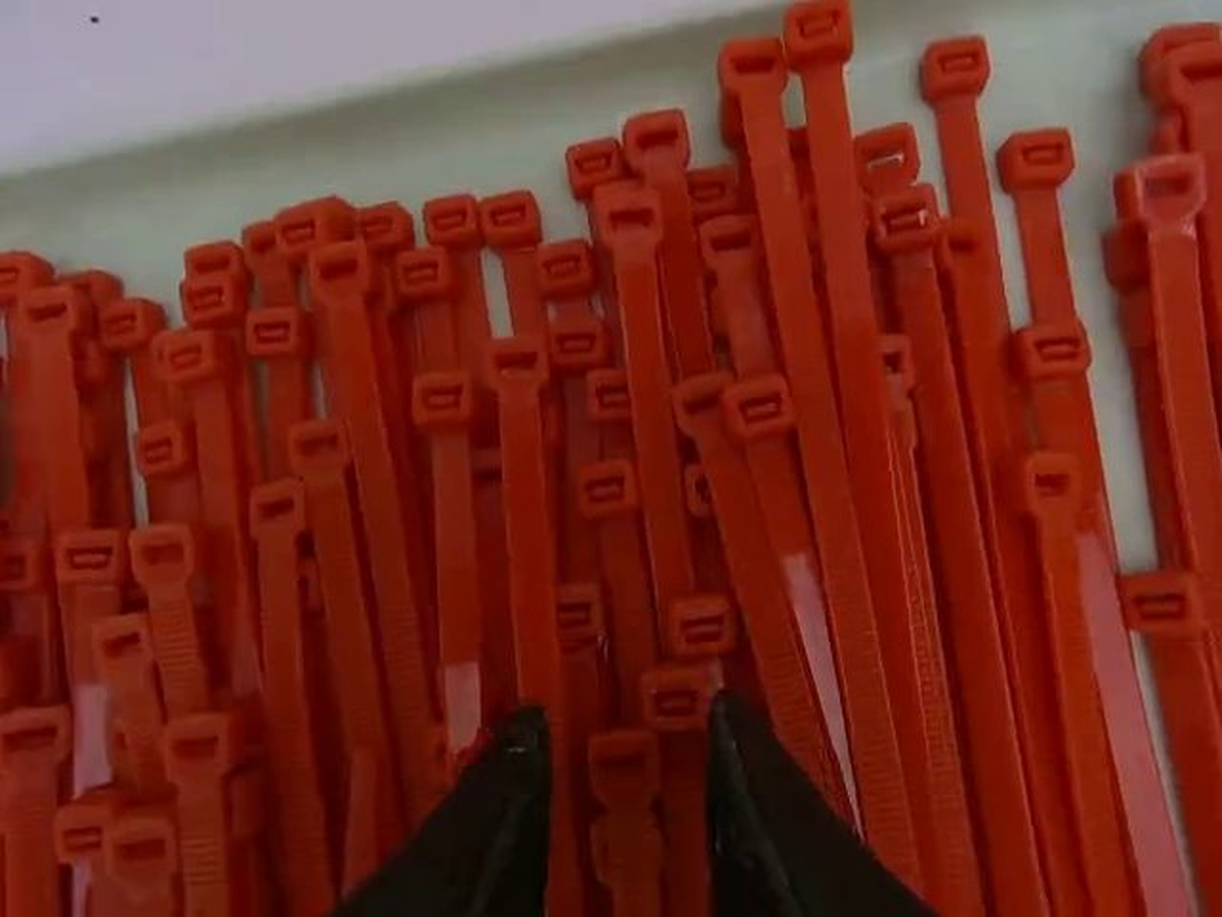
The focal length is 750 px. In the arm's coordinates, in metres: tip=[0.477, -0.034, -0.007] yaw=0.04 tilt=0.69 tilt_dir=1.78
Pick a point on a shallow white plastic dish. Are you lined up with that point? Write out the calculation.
Shallow white plastic dish: pixel (485, 128)
Spot straight below the gripper: (634, 733)
Gap right in the picture ~ -0.024 m
Gap up in the picture ~ 0.095 m
Picture right, in the arm's axes = (cos(yaw), sin(yaw)) = (cos(0.04), sin(0.04)) = (0.999, 0.040)
Picture up, in the arm's axes = (-sin(yaw), cos(yaw)) = (-0.040, 0.999)
Move = gap right * picture right + gap up * picture up = -0.024 * (0.999, 0.040) + 0.095 * (-0.040, 0.999) = (-0.028, 0.094) m
New position = tip + move = (0.477, -0.034) + (-0.028, 0.094) = (0.449, 0.060) m
Distance to move = sqrt((-0.028)**2 + 0.094**2) = 0.098 m
Lined up (within 0.02 m)? 0.098 >= 0.02, so no
